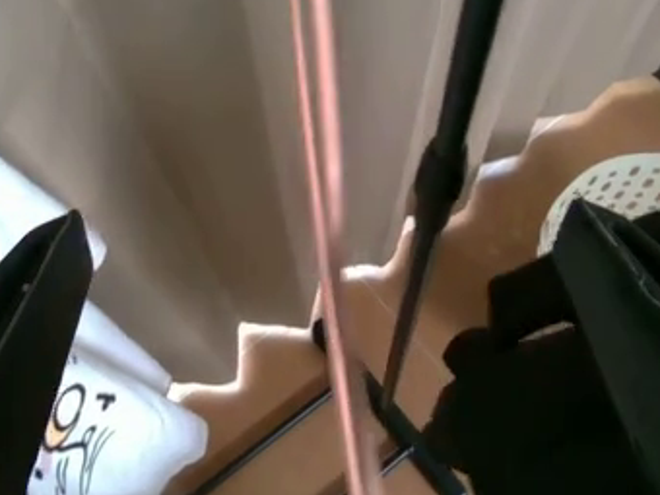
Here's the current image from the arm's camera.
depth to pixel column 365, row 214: 1.080 m
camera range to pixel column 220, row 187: 0.761 m
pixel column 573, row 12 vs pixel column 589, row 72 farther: pixel column 589, row 72
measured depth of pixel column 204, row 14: 0.501 m
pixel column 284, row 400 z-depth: 1.192 m
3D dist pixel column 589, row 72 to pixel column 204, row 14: 1.009 m
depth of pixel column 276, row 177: 0.747 m
